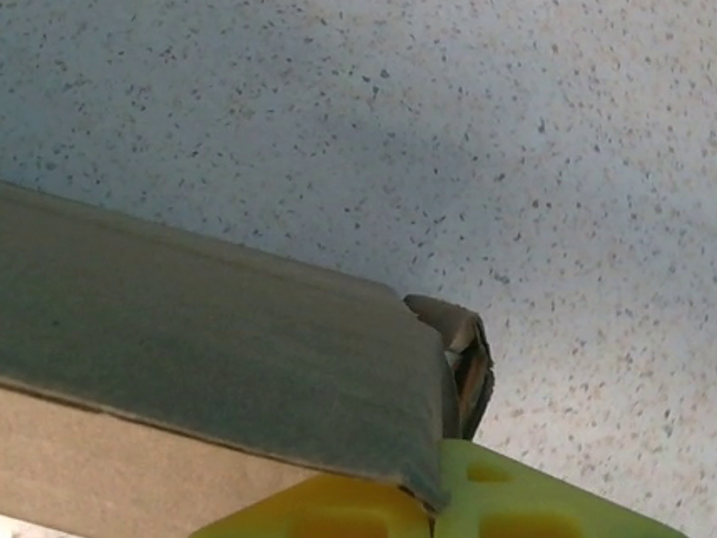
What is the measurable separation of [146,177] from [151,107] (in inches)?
1.25

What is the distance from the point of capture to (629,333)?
0.955 ft

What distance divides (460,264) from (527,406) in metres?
0.07

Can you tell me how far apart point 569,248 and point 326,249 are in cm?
11.1

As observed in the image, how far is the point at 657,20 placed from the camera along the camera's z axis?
0.31 metres

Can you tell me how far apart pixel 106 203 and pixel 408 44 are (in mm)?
152

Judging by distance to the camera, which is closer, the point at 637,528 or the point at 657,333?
the point at 637,528

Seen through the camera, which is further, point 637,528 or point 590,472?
point 590,472

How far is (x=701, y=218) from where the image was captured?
0.979ft

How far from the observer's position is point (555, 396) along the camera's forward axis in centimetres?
28.7

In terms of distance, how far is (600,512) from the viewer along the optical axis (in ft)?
0.22

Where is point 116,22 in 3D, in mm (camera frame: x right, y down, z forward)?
(-108, -111, 298)

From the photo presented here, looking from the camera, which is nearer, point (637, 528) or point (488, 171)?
point (637, 528)

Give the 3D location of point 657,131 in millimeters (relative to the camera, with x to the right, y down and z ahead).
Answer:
(145, -67, 302)

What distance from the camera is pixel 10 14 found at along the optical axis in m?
0.30

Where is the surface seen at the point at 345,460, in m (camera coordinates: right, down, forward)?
(-0.001, 0.021, 0.075)

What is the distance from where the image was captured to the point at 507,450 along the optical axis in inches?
11.16

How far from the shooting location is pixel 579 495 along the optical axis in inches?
2.84

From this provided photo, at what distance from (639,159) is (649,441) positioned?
0.13 meters

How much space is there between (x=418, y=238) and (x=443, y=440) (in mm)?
207

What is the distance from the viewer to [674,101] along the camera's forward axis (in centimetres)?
30.4
